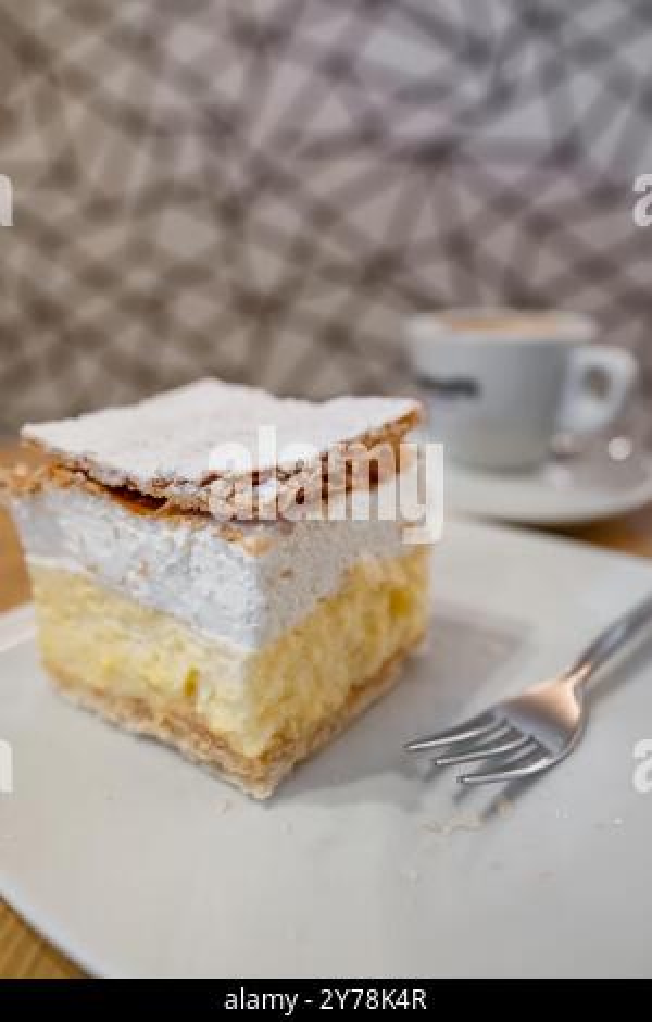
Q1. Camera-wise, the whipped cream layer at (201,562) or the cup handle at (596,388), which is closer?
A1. whipped cream layer

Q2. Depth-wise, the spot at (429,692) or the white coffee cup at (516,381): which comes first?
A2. spot at (429,692)

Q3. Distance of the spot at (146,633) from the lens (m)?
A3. 0.327

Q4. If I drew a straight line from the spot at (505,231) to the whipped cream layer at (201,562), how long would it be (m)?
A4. 0.405

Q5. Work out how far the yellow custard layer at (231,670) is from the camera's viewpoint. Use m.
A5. 0.310

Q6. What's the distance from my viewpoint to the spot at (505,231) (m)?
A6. 0.652

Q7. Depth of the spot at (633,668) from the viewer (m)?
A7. 0.354

